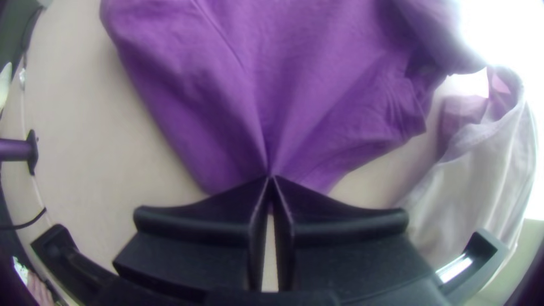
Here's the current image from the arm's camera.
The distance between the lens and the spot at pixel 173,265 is 3 cm.
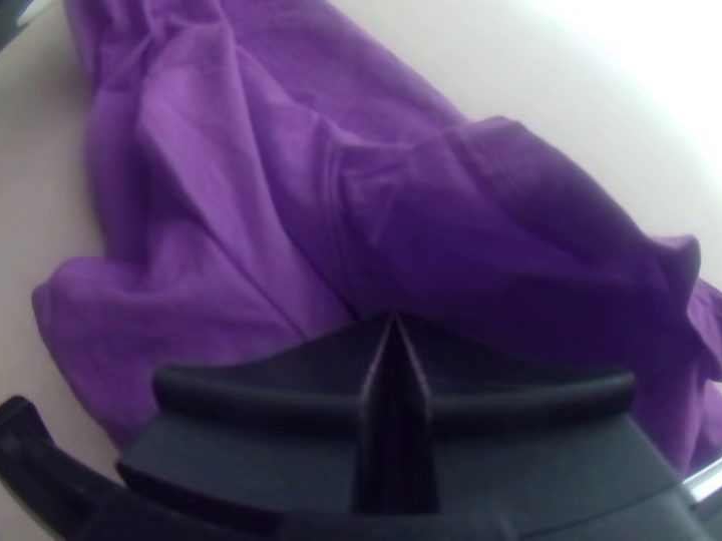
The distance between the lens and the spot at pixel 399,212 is 12 cm.
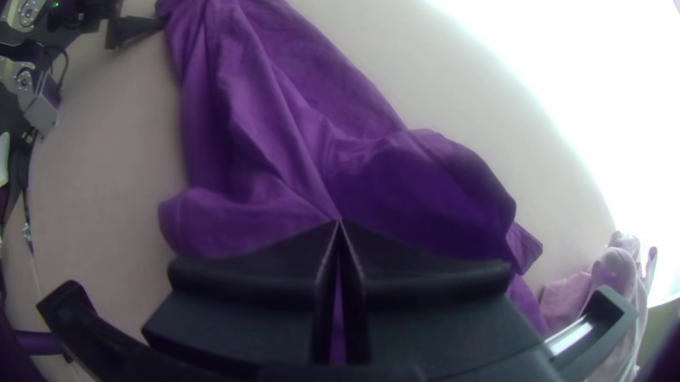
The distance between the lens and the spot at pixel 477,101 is 24 cm.
